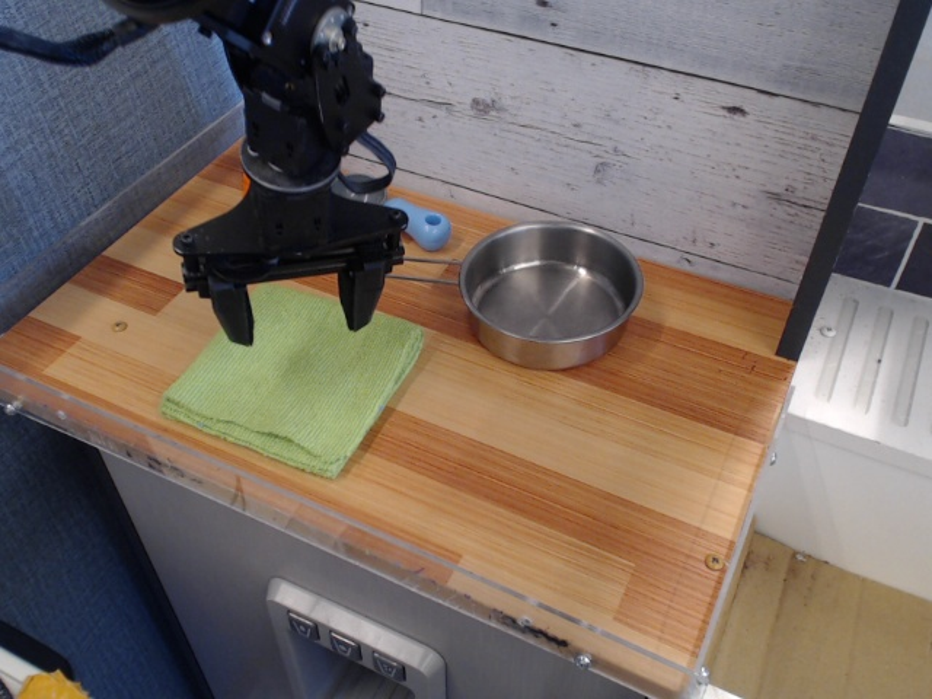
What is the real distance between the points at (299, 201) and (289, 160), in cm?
2.4
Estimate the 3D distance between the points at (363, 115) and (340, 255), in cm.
8.2
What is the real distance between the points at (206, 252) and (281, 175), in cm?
5.6
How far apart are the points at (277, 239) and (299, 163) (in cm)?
4.7
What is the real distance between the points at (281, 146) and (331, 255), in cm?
7.9
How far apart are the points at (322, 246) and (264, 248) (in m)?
0.025
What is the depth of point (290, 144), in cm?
33.5
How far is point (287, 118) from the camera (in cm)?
32.6
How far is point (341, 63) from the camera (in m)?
0.310
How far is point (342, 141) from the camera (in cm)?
34.1
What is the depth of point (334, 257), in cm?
40.9
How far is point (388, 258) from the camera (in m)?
0.419
